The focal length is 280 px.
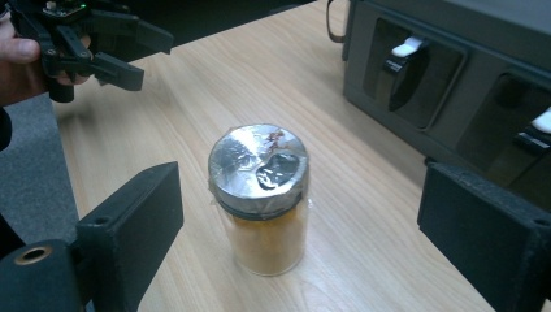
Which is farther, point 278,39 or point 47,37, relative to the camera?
point 278,39

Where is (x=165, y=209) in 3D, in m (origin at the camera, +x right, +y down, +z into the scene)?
(-0.032, 0.016, 0.084)

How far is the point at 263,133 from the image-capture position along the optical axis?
0.170m

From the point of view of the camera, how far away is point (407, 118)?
0.913ft

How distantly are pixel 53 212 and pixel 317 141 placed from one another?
1.048 metres

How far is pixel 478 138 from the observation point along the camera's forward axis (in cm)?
22.9

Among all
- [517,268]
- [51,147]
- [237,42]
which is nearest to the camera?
[517,268]

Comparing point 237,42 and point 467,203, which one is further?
point 237,42

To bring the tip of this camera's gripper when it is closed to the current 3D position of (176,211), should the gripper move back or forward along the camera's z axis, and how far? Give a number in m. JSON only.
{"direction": "back", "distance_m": 0.022}

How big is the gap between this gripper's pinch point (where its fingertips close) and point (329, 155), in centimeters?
18.0

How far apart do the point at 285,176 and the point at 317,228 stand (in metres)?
0.101

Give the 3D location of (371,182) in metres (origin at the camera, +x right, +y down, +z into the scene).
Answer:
(0.088, 0.024, 0.260)

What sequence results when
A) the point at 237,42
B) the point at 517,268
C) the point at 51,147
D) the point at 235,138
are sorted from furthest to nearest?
1. the point at 51,147
2. the point at 237,42
3. the point at 235,138
4. the point at 517,268

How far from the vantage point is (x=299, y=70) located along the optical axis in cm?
40.2

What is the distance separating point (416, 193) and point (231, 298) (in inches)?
6.95

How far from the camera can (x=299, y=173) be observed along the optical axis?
0.151 metres

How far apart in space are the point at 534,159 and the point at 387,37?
0.149 metres

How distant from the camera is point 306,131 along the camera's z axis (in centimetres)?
31.2

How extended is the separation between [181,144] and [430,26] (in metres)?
0.258

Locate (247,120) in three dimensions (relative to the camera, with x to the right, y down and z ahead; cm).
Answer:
(-3.2, -4.2, 33.2)

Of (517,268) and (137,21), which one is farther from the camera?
(137,21)

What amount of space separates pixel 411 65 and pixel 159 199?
23.0cm

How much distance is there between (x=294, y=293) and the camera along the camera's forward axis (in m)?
0.199

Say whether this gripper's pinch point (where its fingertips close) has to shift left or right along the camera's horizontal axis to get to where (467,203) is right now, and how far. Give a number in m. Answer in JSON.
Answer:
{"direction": "right", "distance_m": 0.043}

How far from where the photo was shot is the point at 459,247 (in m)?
0.080

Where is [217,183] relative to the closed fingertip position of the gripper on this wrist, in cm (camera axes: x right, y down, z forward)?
(-3.9, 0.8, 3.7)

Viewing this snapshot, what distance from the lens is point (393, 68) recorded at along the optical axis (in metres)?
0.234
